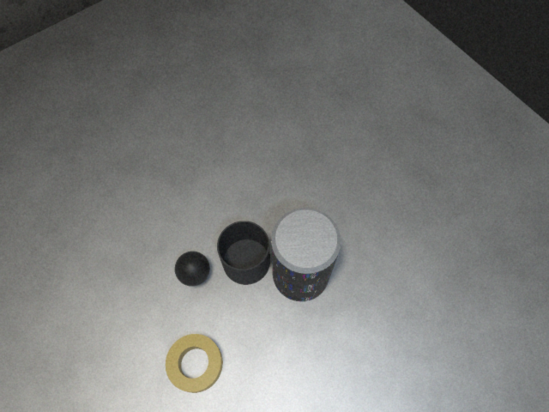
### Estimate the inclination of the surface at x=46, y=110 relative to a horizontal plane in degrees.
0

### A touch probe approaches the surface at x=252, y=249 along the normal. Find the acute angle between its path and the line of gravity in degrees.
0

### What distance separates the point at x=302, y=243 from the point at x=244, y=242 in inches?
5.6

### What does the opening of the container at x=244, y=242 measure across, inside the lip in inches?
2.1

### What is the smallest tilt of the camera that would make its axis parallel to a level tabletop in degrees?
66

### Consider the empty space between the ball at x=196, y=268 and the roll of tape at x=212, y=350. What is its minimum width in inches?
2.1

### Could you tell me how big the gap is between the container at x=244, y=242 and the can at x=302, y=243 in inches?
0.2

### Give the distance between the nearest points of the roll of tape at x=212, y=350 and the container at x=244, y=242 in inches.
2.7

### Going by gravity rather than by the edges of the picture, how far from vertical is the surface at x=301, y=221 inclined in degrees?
90

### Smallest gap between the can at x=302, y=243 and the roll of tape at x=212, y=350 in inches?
3.6

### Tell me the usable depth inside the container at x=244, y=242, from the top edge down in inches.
2.1

